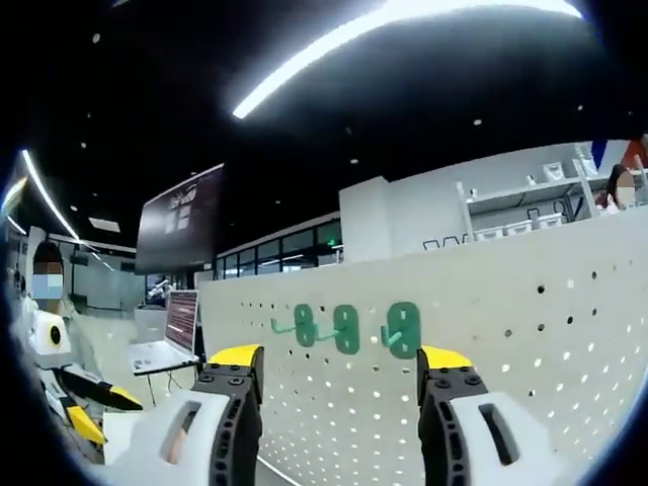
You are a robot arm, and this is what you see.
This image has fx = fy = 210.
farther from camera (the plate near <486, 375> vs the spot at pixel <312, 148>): the spot at pixel <312, 148>
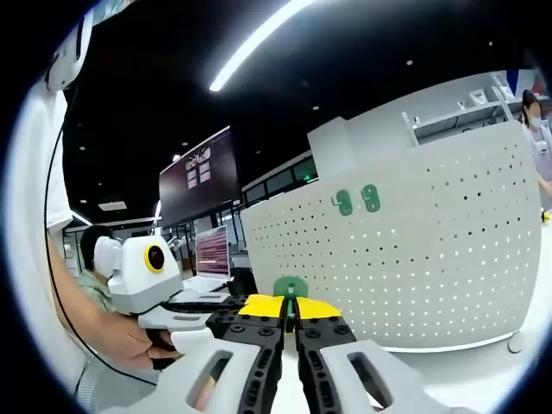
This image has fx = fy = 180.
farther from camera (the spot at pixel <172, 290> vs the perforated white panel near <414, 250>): the perforated white panel near <414, 250>
